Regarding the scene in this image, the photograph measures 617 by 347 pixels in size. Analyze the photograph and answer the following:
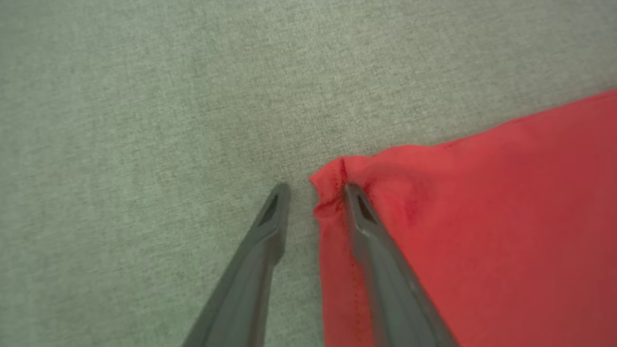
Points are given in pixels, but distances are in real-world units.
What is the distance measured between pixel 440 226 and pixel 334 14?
0.349ft

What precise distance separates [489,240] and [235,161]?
0.363ft

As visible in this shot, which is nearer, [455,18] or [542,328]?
[542,328]

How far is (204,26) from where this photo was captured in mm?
109

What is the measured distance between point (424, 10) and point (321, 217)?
0.111 meters

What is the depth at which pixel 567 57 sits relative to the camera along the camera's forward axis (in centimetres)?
11.6

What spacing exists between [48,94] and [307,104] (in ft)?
0.376

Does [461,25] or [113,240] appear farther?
[461,25]

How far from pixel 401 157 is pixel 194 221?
0.088 meters

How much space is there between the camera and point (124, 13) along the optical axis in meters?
0.111

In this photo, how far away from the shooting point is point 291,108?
10.2cm

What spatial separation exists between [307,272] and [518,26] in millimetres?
157

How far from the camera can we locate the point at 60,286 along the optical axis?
8.7 centimetres

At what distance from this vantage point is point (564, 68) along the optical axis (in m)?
0.114

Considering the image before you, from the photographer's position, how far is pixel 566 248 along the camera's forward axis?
0.099 metres

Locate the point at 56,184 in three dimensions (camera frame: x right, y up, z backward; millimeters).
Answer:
(-103, -5, -93)

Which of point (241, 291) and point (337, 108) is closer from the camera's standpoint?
point (241, 291)

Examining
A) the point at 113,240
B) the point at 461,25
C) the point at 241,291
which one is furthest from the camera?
the point at 461,25

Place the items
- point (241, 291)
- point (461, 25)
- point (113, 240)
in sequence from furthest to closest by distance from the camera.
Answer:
point (461, 25), point (113, 240), point (241, 291)

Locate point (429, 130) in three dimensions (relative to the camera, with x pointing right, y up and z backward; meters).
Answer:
(0.052, 0.019, -0.103)

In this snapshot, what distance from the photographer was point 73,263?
8.8 cm

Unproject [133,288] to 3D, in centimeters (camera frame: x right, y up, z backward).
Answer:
(-6.7, -4.4, -8.7)

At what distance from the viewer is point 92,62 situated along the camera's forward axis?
0.105 meters
